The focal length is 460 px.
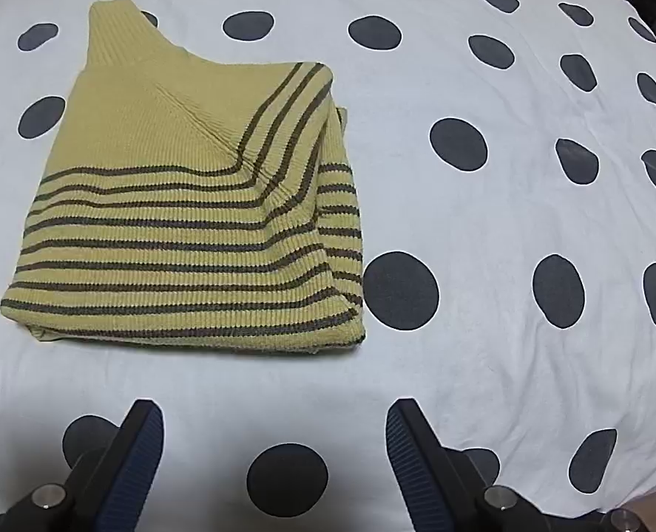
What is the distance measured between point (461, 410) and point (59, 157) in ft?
1.225

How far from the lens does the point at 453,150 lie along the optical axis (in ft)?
1.345

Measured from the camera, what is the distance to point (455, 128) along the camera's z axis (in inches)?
16.61

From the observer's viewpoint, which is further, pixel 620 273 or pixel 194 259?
pixel 620 273

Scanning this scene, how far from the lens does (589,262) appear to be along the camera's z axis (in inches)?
14.48

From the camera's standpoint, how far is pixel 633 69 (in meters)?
0.510

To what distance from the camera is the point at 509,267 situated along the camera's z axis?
358 millimetres

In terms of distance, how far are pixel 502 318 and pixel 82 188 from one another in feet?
1.103

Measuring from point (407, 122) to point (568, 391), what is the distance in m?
0.283

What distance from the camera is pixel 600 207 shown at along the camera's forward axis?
0.400 metres

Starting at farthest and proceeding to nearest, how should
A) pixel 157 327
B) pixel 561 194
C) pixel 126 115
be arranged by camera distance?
pixel 561 194 → pixel 126 115 → pixel 157 327

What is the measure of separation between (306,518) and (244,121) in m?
0.306

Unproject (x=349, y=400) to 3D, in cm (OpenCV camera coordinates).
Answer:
(1.6, 9.4, 31.0)

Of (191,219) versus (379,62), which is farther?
(379,62)

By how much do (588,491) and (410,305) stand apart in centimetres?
25.6

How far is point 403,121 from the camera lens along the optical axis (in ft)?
1.372

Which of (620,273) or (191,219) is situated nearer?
(191,219)

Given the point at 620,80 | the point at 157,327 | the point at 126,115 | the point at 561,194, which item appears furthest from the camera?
the point at 620,80

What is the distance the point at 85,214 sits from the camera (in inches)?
11.51

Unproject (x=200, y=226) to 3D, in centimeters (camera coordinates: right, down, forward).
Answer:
(-8.8, -2.8, 30.3)

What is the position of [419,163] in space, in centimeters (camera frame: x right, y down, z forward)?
(8.4, -9.3, 39.9)

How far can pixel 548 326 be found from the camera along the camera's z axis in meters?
0.338

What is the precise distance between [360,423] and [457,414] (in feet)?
0.247
